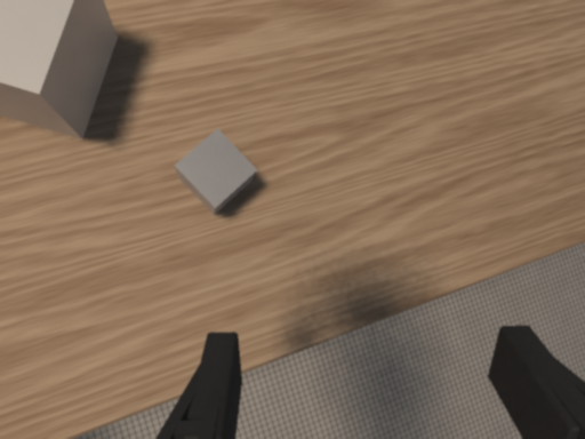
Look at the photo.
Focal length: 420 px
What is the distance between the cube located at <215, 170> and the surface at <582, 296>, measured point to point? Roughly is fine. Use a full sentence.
distance from the cube located at <215, 170> to the surface at <582, 296> is roughly 1.09 metres
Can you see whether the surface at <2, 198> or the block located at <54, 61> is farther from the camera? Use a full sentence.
Looking at the surface at <2, 198> and the block located at <54, 61>, the one further back is the surface at <2, 198>.
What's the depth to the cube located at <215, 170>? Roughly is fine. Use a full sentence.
Looking through the camera, the cube located at <215, 170> is about 0.21 metres away.
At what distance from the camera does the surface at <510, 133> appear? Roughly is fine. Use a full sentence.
The camera sees the surface at <510, 133> at a depth of 0.28 metres.
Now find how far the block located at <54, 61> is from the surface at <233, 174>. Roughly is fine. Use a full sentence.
A string stretched from the surface at <233, 174> to the block located at <54, 61> would measure 0.09 metres.
